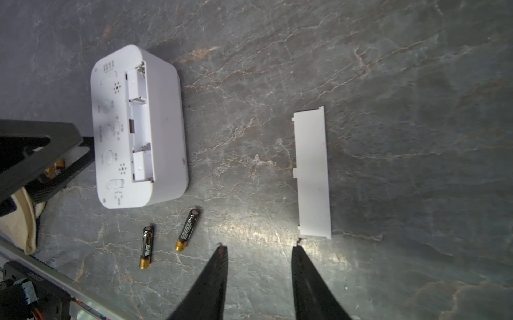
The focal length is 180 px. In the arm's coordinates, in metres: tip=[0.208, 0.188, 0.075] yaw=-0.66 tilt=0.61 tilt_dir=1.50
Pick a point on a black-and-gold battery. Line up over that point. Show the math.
Black-and-gold battery: at (147, 248)
Going straight down, the gripper lands at: (286, 220)
Error right in the image ≈ -0.159 m
Error up in the image ≈ -0.046 m
Image right, in the arm's axes = (cos(yaw), sin(yaw)) = (cos(-0.66), sin(-0.66)) = (0.790, -0.613)
Image up, in the arm's axes = (-sin(yaw), cos(yaw)) = (0.613, 0.790)
Move = error right × image right + error up × image up = -0.159 × (0.790, -0.613) + (-0.046) × (0.613, 0.790) = (-0.154, 0.061) m
Target = tip + move = (0.208, 0.188) + (-0.154, 0.061) = (0.054, 0.249) m
Length of the move = √((-0.154)² + 0.061²) = 0.166 m
Lined up before moving (within 0.02 m)? 0.166 ≥ 0.02, so no
